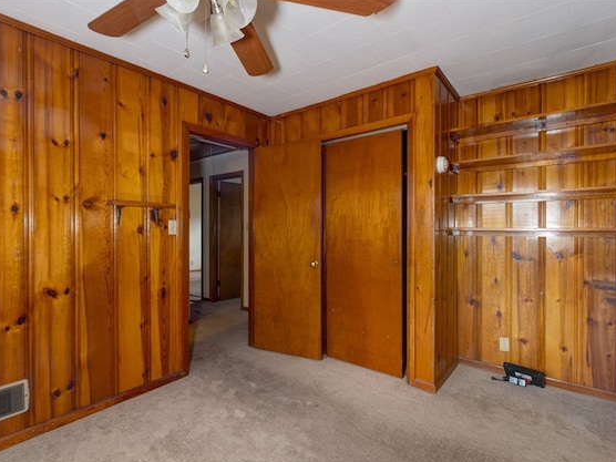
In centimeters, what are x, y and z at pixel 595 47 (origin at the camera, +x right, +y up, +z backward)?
(188, 120, -208)

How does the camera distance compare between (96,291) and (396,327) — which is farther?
(396,327)

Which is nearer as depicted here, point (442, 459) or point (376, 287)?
point (442, 459)

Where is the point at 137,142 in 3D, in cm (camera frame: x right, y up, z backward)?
(-126, 66, -237)

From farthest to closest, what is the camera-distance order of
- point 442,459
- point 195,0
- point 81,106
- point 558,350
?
point 558,350, point 81,106, point 442,459, point 195,0

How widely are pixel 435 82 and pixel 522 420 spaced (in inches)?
94.2

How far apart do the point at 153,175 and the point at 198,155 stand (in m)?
3.26

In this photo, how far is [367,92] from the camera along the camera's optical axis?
2723 millimetres

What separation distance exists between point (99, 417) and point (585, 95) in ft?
13.5

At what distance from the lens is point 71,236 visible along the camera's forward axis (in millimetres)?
2064

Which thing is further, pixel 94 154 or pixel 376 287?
pixel 376 287

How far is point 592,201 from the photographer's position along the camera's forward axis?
7.76 feet

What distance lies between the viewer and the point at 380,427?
196 centimetres

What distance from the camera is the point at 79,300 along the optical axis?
81.9 inches

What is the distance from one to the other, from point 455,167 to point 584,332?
5.23ft

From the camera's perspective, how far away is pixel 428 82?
94.6 inches

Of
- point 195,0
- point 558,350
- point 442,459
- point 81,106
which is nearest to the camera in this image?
point 195,0

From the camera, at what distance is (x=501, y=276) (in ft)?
9.02

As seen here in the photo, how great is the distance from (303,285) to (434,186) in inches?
58.0

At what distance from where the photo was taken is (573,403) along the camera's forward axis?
2.23 metres

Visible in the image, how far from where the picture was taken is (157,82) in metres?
2.50

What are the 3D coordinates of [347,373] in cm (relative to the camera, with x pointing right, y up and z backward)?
(33, -121, -270)

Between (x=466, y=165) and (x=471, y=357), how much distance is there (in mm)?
1708
